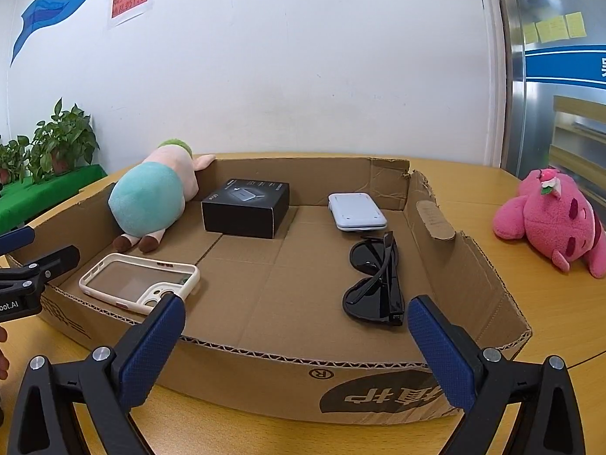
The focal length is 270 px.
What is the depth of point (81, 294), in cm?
22.4
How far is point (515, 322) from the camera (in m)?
0.097
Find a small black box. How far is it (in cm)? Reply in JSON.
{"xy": [245, 207], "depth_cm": 33.0}
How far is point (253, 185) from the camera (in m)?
0.393
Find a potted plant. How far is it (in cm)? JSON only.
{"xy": [77, 138], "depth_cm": 84.8}
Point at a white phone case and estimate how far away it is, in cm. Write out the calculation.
Position in the image: (354, 211)
Edge pixels: (332, 212), (379, 211)
Size in pixels = √((379 - 332)² + (212 - 211)²) = 47 px
Real size ≈ 6.3 cm
Depth = focal length × real size / size in pixels = 270 × 6.3 / 47 = 36.2 cm
